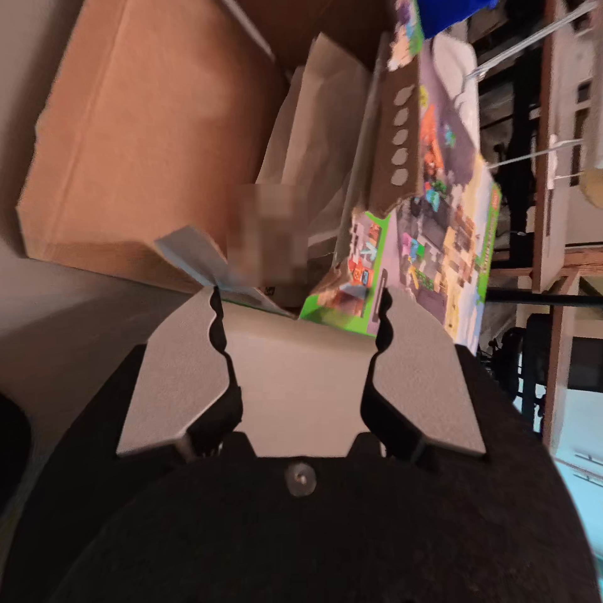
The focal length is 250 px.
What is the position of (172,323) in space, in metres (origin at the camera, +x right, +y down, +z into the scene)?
(-0.049, 0.008, 0.097)

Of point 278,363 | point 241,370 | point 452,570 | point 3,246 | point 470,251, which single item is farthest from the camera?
point 470,251

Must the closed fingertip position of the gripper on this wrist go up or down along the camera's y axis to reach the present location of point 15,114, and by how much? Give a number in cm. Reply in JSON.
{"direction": "up", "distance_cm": 7.7}

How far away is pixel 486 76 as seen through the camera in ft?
7.81

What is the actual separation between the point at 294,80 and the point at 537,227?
151.0 centimetres

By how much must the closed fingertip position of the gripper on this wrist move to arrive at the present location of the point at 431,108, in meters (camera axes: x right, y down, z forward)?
(0.090, -0.124, 0.030)

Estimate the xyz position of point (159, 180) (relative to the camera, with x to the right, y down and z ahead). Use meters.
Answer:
(-0.086, -0.073, 0.153)

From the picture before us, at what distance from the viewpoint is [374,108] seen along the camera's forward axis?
0.494 ft

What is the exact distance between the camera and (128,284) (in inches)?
5.82

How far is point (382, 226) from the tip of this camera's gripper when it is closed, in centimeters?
5.9

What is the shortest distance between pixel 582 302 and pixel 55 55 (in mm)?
1592

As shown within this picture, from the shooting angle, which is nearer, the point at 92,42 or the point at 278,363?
the point at 92,42

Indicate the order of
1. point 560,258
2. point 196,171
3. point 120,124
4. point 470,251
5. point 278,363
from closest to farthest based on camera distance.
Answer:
point 120,124
point 196,171
point 278,363
point 470,251
point 560,258

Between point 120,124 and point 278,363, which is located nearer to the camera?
point 120,124

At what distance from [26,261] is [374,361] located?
16.4cm

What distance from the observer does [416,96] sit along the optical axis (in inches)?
4.54

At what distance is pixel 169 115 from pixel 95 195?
67 mm

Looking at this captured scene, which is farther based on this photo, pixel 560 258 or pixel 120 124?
pixel 560 258

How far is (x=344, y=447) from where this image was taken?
293 mm

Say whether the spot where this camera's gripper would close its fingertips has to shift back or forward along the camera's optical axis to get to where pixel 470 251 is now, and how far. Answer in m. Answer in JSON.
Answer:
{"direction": "forward", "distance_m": 0.098}

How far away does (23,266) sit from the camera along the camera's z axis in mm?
120

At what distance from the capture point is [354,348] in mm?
289

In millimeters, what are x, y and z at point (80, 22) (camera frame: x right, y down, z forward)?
(-110, -140, 127)

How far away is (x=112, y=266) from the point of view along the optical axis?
0.14 metres

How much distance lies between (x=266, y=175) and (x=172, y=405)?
172mm

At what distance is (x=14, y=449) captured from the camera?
0.384 ft

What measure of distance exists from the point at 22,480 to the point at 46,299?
9.1 centimetres
